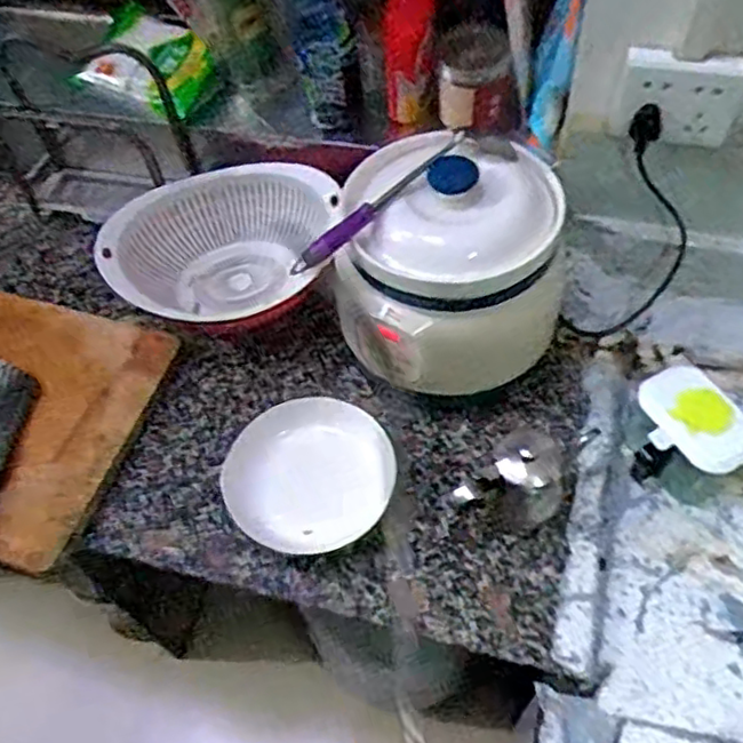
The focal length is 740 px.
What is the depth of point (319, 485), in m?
0.745
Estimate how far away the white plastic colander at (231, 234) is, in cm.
89.4
